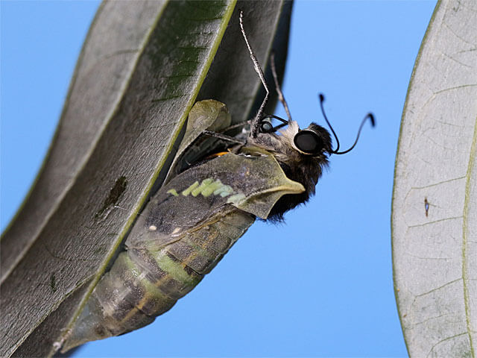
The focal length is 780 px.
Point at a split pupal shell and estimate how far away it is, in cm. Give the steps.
Pixel: (180, 242)
Edges: (64, 349), (270, 154)
Size in the image = sqrt((270 - 64)^2 + (349 - 154)^2) = 284 px
True size ≈ 2.8 cm
Depth = focal length * true size / size in the image = 780 * 2.8 / 284 = 7.7 cm
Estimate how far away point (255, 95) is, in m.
0.086
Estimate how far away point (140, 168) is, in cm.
7.0
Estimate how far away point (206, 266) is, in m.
0.079
